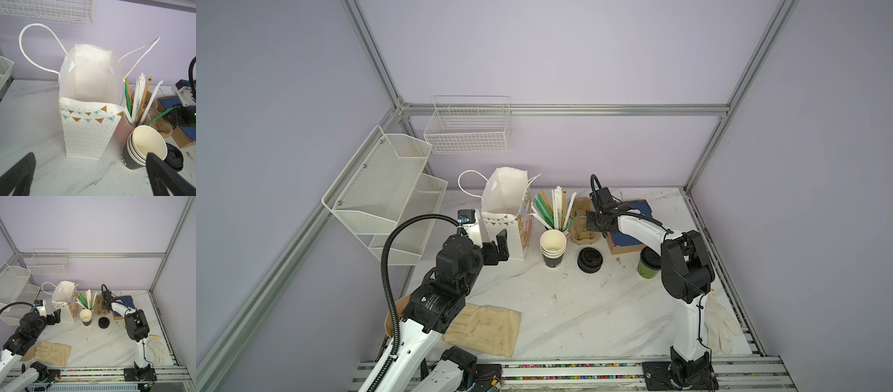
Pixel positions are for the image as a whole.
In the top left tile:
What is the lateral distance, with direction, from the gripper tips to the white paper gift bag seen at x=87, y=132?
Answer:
Left by 11 millimetres
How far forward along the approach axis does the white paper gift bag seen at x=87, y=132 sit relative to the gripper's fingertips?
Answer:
122 millimetres
